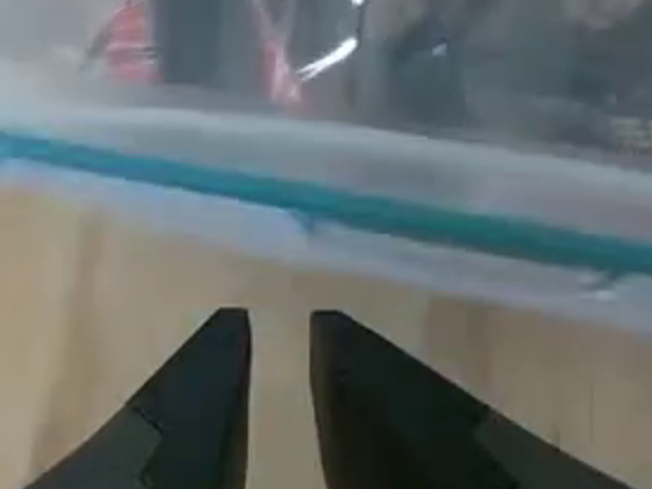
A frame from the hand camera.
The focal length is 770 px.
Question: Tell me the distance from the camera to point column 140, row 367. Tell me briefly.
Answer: Around 0.182 m.

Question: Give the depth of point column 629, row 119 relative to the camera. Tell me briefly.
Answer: 0.174 m or so.

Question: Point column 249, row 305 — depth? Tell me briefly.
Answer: Somewhere near 0.185 m.

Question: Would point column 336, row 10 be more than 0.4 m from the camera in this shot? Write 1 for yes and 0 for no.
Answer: 0

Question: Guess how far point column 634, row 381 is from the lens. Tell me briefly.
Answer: Roughly 0.180 m.

